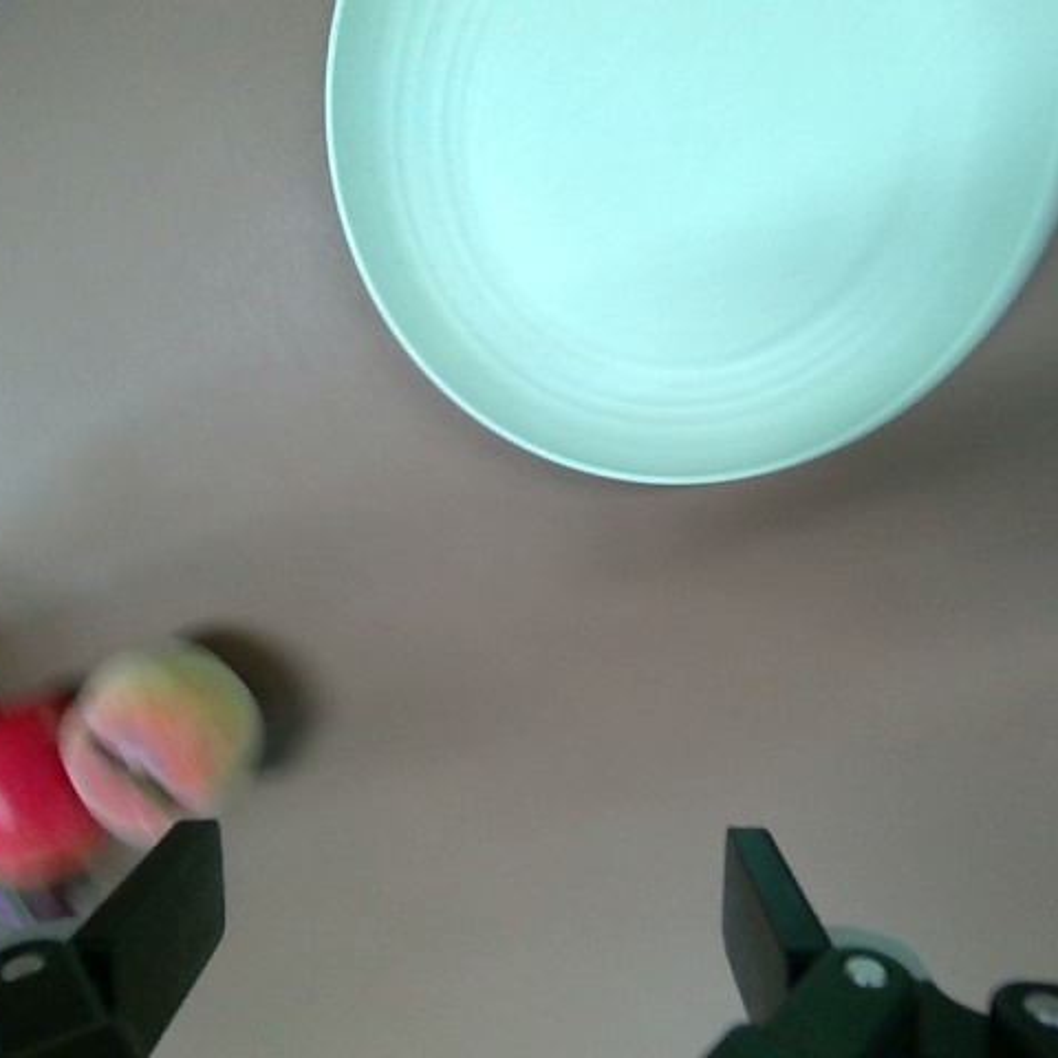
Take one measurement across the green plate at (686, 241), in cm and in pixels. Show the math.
Actual span ~ 22.1 cm
Opposite edges: (349, 241), (1045, 241)
Span in the image = 1045 - 349 = 696 px
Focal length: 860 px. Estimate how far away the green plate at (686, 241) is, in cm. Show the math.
Depth = focal length * actual span / span in the image = 860 * 22.1 / 696 = 27.3 cm
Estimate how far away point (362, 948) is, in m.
0.445
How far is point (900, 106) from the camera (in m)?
0.265
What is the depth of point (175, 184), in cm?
32.1
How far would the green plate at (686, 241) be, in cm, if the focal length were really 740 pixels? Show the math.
Depth = focal length * actual span / span in the image = 740 * 22.1 / 696 = 23.5 cm
